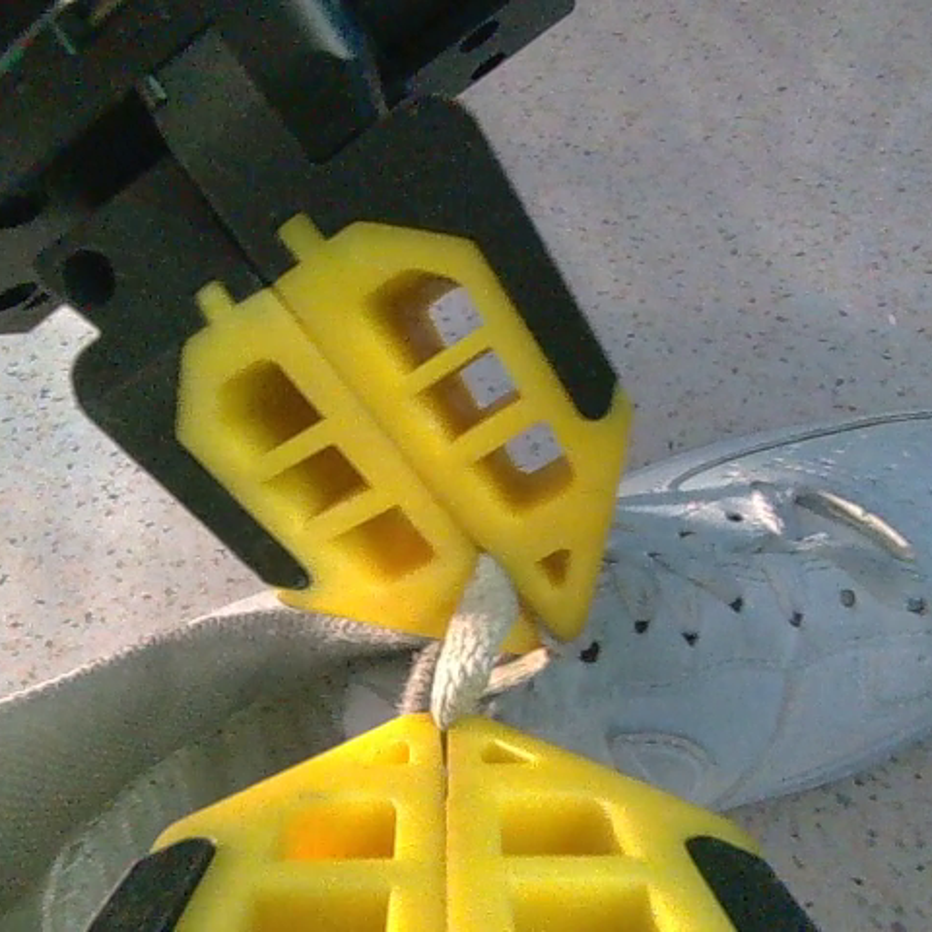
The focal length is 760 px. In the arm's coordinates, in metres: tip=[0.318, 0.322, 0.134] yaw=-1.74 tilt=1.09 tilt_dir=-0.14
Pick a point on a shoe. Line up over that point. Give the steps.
Shoe: pixel (814, 593)
Spot straight below the gripper: (477, 893)
Gap right in the image ≈ 0.073 m
Gap up in the image ≈ 0.044 m
Image right, in the arm's axes = (cos(yaw), sin(yaw)) = (cos(-1.74), sin(-1.74)) = (-0.168, -0.986)
Image up, in the arm's axes = (-sin(yaw), cos(yaw)) = (0.986, -0.168)
Move = gap right × image right + gap up × image up = 0.073 × (-0.168, -0.986) + 0.044 × (0.986, -0.168) = (0.031, -0.079) m
New position = tip + move = (0.318, 0.322) + (0.031, -0.079) = (0.349, 0.243) m
Distance to move = √(0.031² + (-0.079)²) = 0.085 m
Lined up before the move (within 0.02 m)? 0.085 ≥ 0.02, so no
